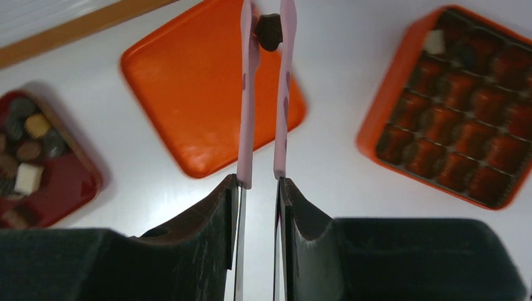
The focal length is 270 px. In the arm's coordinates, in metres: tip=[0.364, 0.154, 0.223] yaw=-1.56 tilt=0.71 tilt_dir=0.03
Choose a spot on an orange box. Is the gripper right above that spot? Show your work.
Orange box: pixel (446, 132)
Spot straight below the gripper: (269, 137)
Offset right in the picture ~ 0.211 m
Offset up in the picture ~ 0.012 m
Picture right, in the arm's axes = (cos(yaw), sin(yaw)) = (cos(-1.56), sin(-1.56)) = (0.011, -1.000)
Picture up, in the arm's axes = (-sin(yaw), cos(yaw)) = (1.000, 0.011)
Move = offset right * picture right + offset up * picture up = 0.211 * (0.011, -1.000) + 0.012 * (1.000, 0.011) = (0.014, -0.211) m
Target = tip + move = (0.364, 0.154) + (0.014, -0.211) = (0.378, -0.057) m
Length of the move = sqrt(0.014**2 + (-0.211)**2) = 0.211 m
Lined up (within 0.02 m)? 0.211 >= 0.02, so no
